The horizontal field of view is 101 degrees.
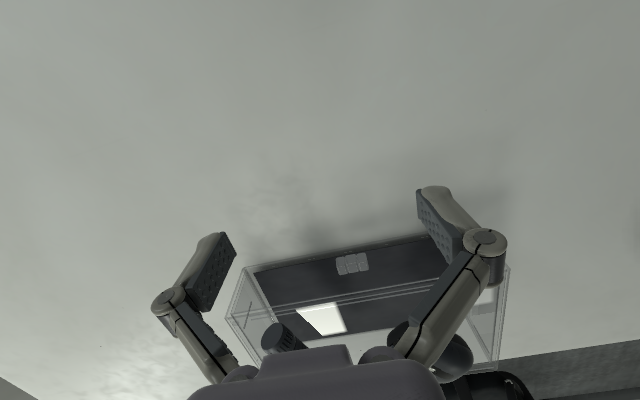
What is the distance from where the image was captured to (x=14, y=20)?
0.23 m

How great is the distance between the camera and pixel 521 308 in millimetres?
413

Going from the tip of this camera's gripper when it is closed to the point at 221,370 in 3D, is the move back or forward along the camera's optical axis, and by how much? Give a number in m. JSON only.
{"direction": "back", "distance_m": 0.057}

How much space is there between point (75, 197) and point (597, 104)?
1.901 ft

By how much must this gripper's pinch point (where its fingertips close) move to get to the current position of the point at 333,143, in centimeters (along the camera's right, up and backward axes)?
(1.5, 7.2, -15.4)

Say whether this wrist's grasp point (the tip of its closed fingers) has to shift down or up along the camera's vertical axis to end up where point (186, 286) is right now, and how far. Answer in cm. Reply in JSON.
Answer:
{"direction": "down", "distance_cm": 2.2}

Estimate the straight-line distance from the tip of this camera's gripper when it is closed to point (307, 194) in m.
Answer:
0.19

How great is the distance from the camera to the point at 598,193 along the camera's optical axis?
312 mm

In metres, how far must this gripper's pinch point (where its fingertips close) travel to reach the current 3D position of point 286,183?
0.18

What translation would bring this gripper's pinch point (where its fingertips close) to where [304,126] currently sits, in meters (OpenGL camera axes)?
(-0.016, 0.087, -0.145)

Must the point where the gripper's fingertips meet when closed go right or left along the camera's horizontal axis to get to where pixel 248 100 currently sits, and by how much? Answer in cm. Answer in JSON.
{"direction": "left", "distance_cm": 7.1}

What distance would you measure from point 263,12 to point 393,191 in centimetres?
22.0

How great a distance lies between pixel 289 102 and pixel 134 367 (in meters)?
0.58

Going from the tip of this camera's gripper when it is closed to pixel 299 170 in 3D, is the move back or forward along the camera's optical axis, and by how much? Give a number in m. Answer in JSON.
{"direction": "forward", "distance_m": 0.170}

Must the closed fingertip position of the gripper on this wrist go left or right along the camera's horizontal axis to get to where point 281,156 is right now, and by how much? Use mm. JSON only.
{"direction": "left", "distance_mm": 42}

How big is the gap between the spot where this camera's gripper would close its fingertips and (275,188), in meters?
0.19

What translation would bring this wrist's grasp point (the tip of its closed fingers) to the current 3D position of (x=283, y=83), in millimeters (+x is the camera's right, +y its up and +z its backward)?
(-35, 123, -125)

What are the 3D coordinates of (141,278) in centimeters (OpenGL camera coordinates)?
(-26.0, -11.4, -38.5)

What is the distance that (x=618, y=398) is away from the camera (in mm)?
2189

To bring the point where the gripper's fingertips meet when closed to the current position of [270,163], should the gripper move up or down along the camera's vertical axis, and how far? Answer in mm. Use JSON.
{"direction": "up", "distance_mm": 52}
